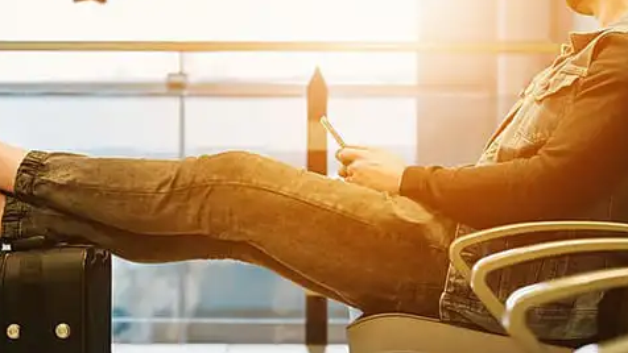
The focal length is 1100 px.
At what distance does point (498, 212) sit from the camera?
5.71 feet

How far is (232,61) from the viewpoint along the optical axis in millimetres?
4999

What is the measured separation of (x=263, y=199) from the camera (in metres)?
1.90

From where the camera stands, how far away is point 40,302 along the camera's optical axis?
1.87 meters

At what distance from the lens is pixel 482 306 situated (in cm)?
172

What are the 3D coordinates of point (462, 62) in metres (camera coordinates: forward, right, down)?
(5.54, 0.75, -0.58)

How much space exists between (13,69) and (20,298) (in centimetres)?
283

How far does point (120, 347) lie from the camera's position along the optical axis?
3.50 metres

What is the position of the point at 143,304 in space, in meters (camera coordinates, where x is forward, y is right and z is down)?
(3.99, -0.62, 0.46)

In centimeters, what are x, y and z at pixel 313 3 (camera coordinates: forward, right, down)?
(562, 0, -89)

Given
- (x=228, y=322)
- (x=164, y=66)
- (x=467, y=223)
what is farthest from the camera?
(x=164, y=66)

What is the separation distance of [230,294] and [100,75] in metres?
1.30

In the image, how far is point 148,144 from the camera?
3.87m

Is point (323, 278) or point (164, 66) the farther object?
point (164, 66)

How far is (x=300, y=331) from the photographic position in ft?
11.9

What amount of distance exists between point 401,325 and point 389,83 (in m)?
2.94

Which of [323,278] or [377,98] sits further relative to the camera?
[377,98]

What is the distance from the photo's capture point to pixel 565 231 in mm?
1836

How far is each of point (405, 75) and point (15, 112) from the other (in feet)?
5.79

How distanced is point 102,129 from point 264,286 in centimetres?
86

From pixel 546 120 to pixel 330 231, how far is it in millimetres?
407

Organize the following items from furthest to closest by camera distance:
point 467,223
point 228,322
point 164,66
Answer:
point 164,66 → point 228,322 → point 467,223

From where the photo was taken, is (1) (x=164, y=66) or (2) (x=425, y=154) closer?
(2) (x=425, y=154)
